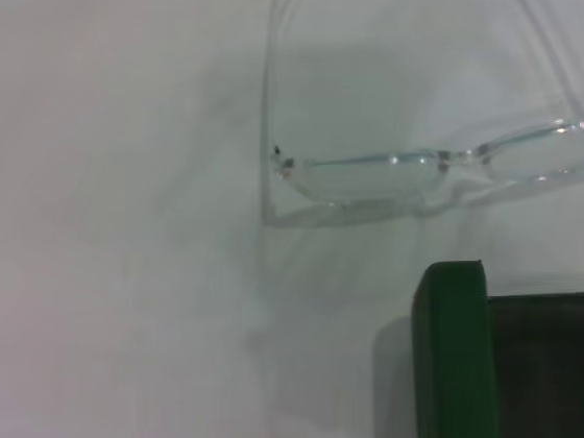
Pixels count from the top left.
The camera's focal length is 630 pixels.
Roughly how far is point (194, 420) from point (68, 394) in the actual scene? -> around 62 mm
I want to know how far point (194, 420) is from the camera. -> around 274 mm
Compute the depth of point (74, 156) in camera coordinates. -> around 330 mm
Looking at this photo, what's the depth of point (349, 15)? -> around 320 mm
Please tell me the depth of point (68, 394) as seen from the camera. -> around 290 mm
700 mm — is point (125, 284) closer than that to the camera? (yes/no) -> yes
How far does point (454, 214) lie from the point of view of this shot? -> around 276 mm
Guess how far point (217, 271) is from the lens. -> around 292 mm
